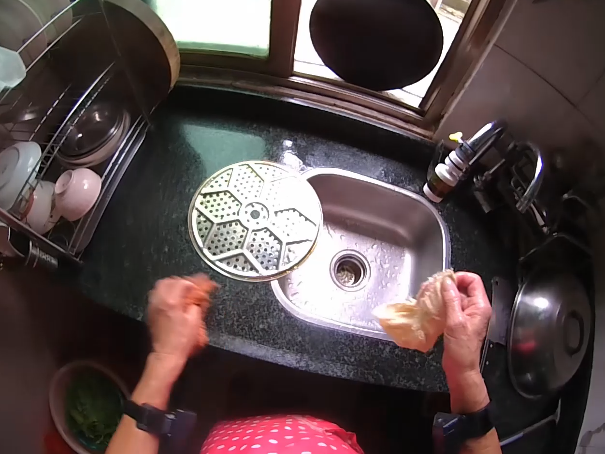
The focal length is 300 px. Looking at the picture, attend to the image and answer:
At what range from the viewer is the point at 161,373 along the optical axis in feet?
1.054

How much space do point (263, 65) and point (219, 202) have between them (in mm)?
348

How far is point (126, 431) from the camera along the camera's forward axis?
25.4cm

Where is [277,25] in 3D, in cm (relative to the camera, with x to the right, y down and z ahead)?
(-3.5, -41.9, 51.2)

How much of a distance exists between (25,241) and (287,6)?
633mm

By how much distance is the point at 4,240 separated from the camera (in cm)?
26.4

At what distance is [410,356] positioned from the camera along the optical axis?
1.757ft

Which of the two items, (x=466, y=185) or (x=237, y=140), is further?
(x=466, y=185)

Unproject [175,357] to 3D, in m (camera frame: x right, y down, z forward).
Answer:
(-0.165, 0.173, 0.341)

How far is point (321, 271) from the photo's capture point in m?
0.752

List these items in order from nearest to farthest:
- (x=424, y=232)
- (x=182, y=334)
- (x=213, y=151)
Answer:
(x=182, y=334) → (x=213, y=151) → (x=424, y=232)

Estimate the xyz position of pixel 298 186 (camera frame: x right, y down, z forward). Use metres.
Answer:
(-0.009, -0.088, 0.645)

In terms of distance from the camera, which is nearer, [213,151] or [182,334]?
[182,334]

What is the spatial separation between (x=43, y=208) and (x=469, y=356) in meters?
0.759

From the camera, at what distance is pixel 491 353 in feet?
1.784

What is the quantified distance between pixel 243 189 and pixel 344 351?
15.35 inches

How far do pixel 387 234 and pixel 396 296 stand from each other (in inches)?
6.70

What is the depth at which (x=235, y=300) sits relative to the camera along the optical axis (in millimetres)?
526

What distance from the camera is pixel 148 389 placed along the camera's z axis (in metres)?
0.304

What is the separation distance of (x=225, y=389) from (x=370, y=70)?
1181 mm

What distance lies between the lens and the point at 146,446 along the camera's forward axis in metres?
0.259

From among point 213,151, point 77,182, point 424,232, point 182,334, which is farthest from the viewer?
point 424,232
